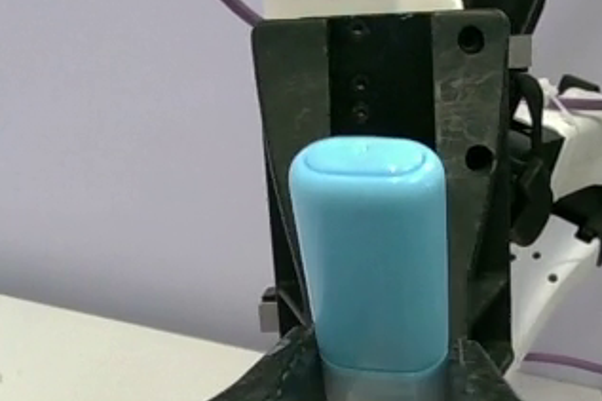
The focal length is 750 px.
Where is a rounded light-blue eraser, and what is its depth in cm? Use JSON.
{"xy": [369, 196], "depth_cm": 11.1}
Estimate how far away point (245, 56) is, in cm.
70.0
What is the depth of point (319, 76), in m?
0.20
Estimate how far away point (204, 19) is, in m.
0.69
